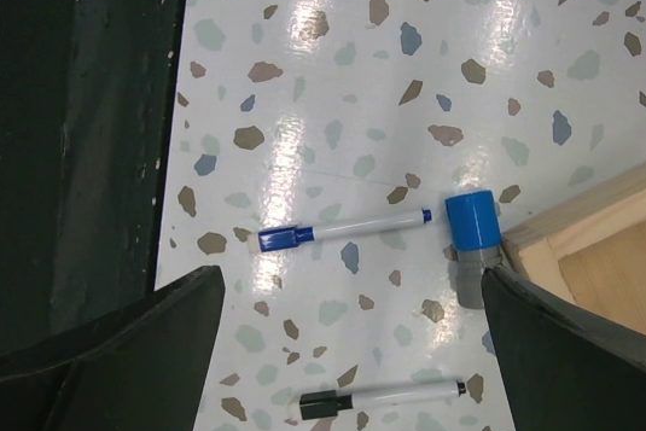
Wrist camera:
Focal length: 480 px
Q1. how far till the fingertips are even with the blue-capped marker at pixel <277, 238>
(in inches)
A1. Roughly 3.7 inches

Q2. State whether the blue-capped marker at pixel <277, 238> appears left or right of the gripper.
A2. Left

